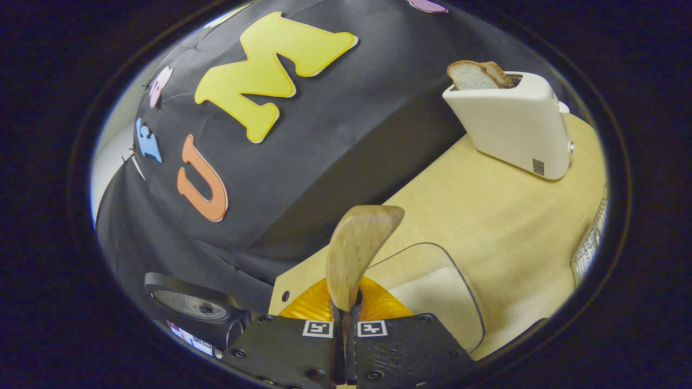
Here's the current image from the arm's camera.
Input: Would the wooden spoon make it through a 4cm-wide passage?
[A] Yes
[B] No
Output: A
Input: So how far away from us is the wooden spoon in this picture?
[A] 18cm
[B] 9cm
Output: B
